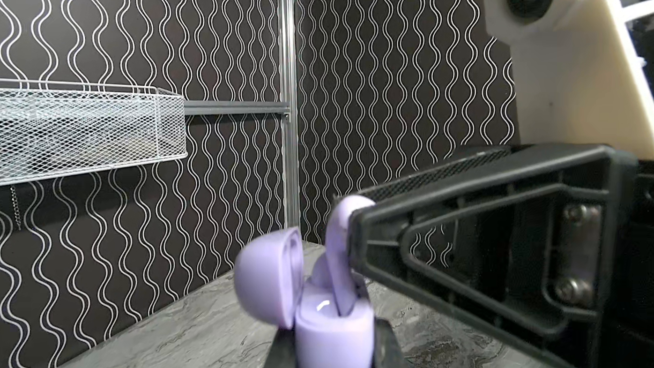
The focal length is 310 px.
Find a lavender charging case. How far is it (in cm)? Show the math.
Location: (323, 305)
Edges: (248, 313), (373, 312)
Apparent size = √((373 − 248)² + (313 − 312)²) = 125 px
Actual size ≈ 3.3 cm
Distance from the camera = focal length × actual size / apparent size = 310 × 3.3 / 125 = 8.2 cm
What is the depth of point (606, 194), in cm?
9.0
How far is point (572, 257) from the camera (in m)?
0.10
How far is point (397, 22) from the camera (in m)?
0.81
